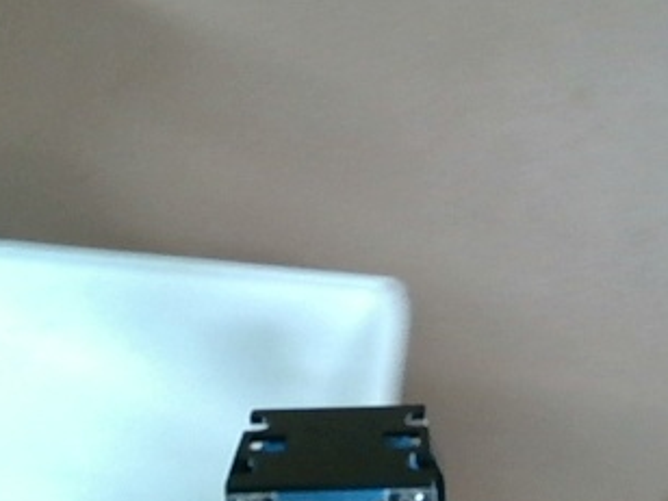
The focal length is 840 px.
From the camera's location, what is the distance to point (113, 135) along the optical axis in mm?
412

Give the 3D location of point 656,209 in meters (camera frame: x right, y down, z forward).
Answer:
(0.145, -0.019, 0.369)

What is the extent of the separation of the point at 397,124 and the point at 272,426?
0.814ft

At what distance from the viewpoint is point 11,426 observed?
11.71 inches

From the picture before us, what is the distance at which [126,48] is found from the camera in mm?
409

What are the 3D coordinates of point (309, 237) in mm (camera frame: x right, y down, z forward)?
(-11, -6, 398)

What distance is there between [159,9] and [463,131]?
0.15m

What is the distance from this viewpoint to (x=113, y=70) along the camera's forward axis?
0.41m

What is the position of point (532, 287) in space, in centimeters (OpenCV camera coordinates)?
(9.1, 1.7, 38.0)

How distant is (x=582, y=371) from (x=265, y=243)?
0.16m

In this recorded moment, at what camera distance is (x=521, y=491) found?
1.266ft

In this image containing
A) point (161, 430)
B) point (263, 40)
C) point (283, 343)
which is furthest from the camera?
point (263, 40)

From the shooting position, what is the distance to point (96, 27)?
0.41 m

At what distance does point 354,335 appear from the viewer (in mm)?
264

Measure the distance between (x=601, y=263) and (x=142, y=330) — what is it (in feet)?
0.69

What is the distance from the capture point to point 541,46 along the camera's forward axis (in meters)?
0.38

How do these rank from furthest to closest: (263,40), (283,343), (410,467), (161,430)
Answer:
(263,40) > (161,430) > (283,343) > (410,467)

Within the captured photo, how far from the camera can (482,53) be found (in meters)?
0.38

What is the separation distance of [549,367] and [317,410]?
0.24 m

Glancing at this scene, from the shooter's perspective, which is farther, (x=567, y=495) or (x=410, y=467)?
(x=567, y=495)

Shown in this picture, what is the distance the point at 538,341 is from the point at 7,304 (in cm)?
22.6

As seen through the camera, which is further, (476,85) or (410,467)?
(476,85)
